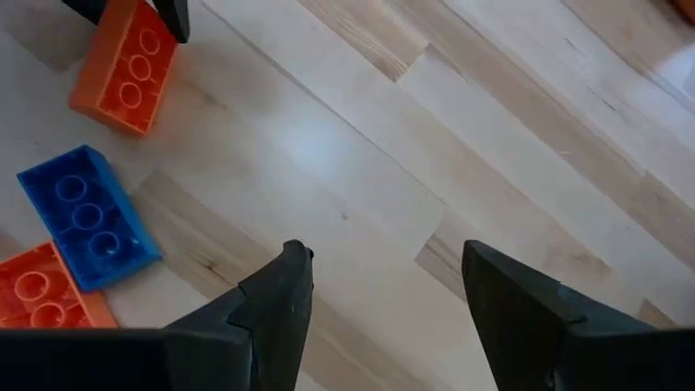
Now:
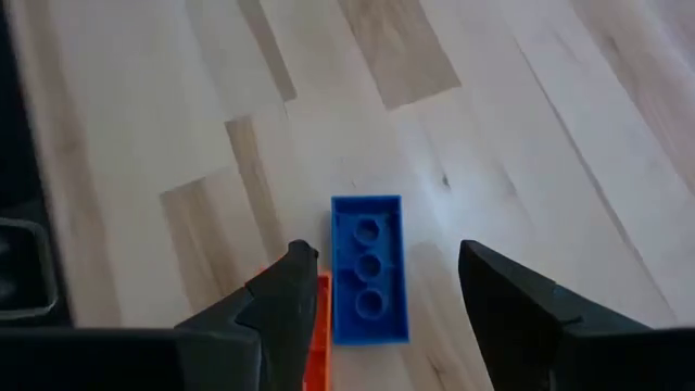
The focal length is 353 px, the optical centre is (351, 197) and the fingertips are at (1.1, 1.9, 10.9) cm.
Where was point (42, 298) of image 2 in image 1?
out of view
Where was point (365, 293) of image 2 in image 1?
[96, 238]
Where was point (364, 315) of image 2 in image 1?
[102, 255]
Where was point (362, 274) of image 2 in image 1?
[82, 225]
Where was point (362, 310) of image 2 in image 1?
[98, 251]
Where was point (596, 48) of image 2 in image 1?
out of view
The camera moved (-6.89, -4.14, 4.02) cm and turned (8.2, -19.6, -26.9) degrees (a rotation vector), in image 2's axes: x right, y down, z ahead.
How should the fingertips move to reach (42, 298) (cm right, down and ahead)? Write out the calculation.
Same point in image 1: out of view, so can't triangulate
Depth by eye ≈ 16.5 cm
Right of the camera ≈ -14.7 cm
Down from the camera ≈ 4.8 cm
Offset = (right, down, depth) - fingertips = (-14.7, 4.8, 16.5) - (1.1, 1.9, 10.9) = (-15.8, 2.9, 5.6) cm
Between the fingers? no
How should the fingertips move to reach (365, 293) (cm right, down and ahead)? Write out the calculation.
Same point in image 1: (96, 238)
Lens distortion: small
Corrected for the turn = (96, 238) rotated by (-8.2, 19.6, 26.9) degrees = (241, 201)
Disparity in x = 241 - 365 = -124 px
Pixels from centre = 241 - 351 = -110 px
Depth = (focal length · move right - pixels from centre · move ahead) / disparity = (353 · (-6.89) - (-110) · 4.02) / (-124) = (-2432.17 - (-442.2)) / (-124) = -1989.97 / (-124) = 16.0 cm
Right of the camera = (x - centre x) · depth / focal length = (365 - 351) · 16.0 / 353 = 0.6 cm
Down from the camera = (y - centre y) · depth / focal length = (293 - 197) · 16.0 / 353 = 4.4 cm
Offset = (right, down, depth) - fingertips = (0.6, 4.4, 16.0) - (1.1, 1.9, 10.9) = (-0.5, 2.5, 5.1) cm
Between the fingers? no
